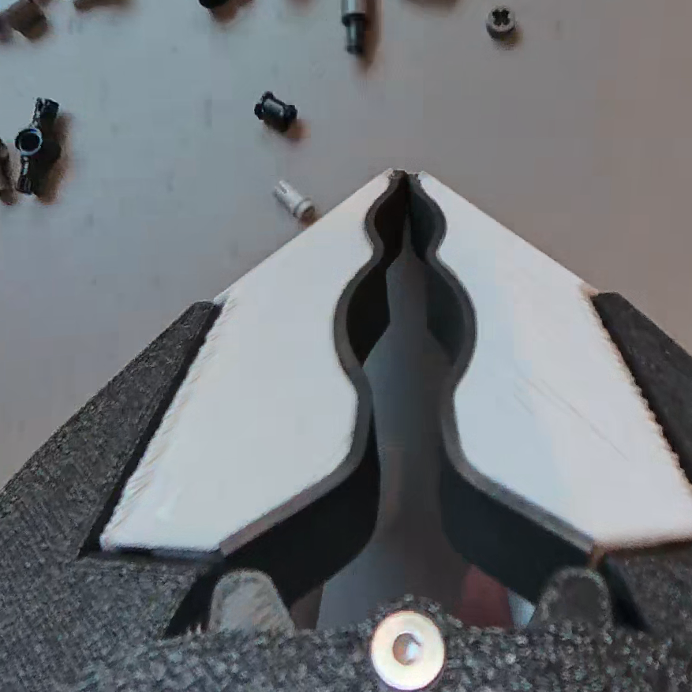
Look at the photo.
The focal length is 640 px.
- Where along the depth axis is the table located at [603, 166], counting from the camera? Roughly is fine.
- 14 centimeters.
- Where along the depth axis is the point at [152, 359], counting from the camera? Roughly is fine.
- 9 centimeters.
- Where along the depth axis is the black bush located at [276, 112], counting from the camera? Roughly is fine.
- 15 centimeters.
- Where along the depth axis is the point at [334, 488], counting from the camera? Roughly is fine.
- 7 centimeters.
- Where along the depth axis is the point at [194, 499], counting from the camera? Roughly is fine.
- 7 centimeters.
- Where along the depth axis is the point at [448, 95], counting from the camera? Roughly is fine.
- 15 centimeters.
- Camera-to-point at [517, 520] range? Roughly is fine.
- 7 centimeters.
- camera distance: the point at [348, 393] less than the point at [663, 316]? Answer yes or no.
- Yes.
